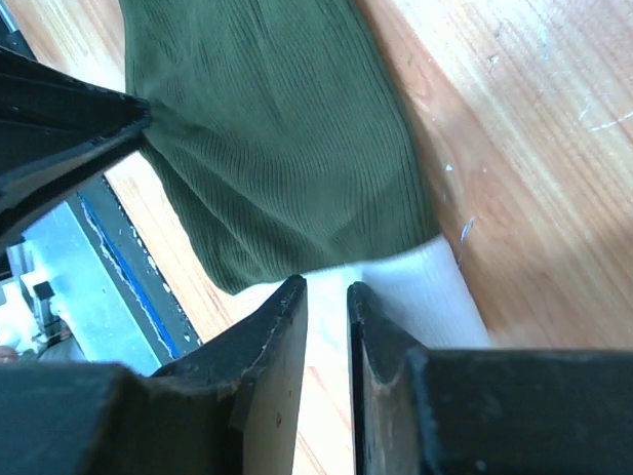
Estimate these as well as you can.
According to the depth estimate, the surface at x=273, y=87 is 15.0 cm from the camera.
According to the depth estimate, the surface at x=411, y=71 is 11.8 cm from the camera.
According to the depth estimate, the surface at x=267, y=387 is 8.7 cm from the camera.
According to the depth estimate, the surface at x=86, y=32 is 27.0 cm from the camera.
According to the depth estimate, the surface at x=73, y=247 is 52.4 cm from the camera.
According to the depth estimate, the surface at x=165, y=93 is 20.0 cm from the camera.
